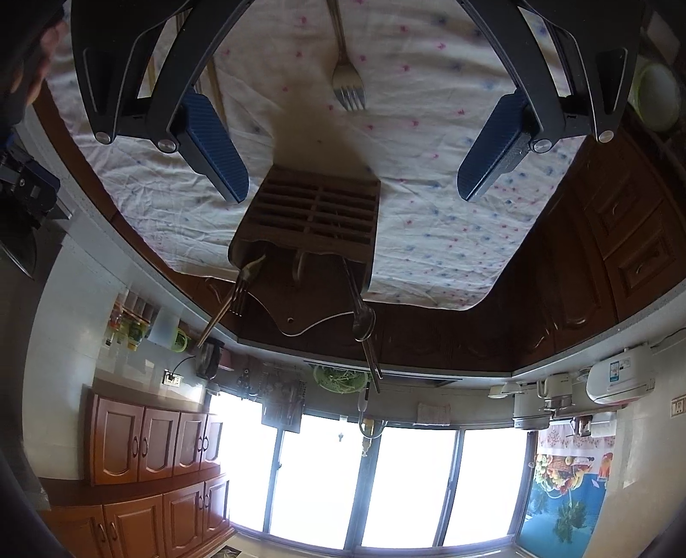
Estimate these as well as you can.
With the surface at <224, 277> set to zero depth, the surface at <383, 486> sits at 34.8 in.
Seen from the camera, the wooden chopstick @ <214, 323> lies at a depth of 10.8 in.
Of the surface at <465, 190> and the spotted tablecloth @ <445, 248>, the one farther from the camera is the spotted tablecloth @ <445, 248>.
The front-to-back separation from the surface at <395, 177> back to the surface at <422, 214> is 2.0 in.
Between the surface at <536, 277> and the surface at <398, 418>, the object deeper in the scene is the surface at <398, 418>.
